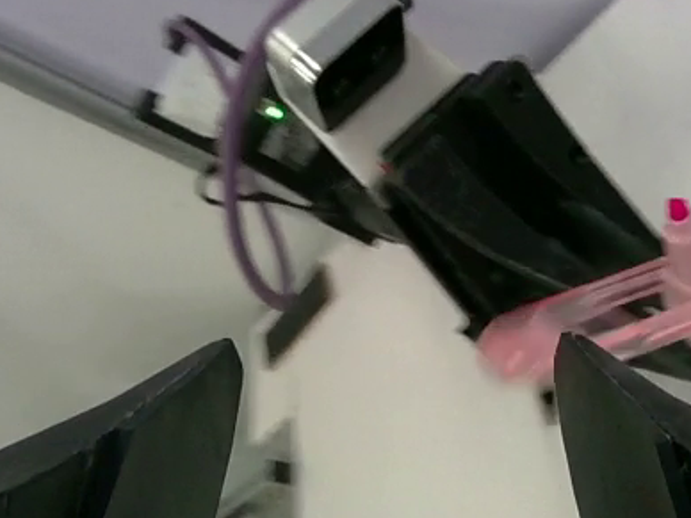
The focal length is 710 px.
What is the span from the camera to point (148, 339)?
106.7cm

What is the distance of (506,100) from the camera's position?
0.240 m

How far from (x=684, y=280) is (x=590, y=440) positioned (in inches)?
4.26

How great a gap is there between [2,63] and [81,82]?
0.241ft

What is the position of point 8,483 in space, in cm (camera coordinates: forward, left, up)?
(7.8, 3.5, -2.4)

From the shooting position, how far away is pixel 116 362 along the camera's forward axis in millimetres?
1091

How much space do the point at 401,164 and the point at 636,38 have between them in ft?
1.658

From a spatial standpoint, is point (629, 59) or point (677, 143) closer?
point (677, 143)

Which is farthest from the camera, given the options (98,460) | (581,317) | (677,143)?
(677,143)

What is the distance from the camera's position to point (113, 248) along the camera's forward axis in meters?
0.945

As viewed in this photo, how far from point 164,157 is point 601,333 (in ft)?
2.304

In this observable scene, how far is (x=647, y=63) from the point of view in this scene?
61.6cm

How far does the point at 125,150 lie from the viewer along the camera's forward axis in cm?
83.9

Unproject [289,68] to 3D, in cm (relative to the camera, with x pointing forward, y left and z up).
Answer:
(22.2, 1.7, 5.9)

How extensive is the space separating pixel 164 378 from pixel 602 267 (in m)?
0.160

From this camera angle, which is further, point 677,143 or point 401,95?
point 677,143

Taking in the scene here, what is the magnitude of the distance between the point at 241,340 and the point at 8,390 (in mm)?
340

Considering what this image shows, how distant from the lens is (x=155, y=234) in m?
0.935

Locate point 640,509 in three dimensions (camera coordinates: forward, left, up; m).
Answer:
(0.088, -0.038, -0.033)

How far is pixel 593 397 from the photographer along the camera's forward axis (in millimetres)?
112

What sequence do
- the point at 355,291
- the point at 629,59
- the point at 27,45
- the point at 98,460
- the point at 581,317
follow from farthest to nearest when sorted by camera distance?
the point at 355,291 → the point at 27,45 → the point at 629,59 → the point at 581,317 → the point at 98,460

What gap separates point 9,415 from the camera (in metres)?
1.104

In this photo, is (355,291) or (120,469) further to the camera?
(355,291)
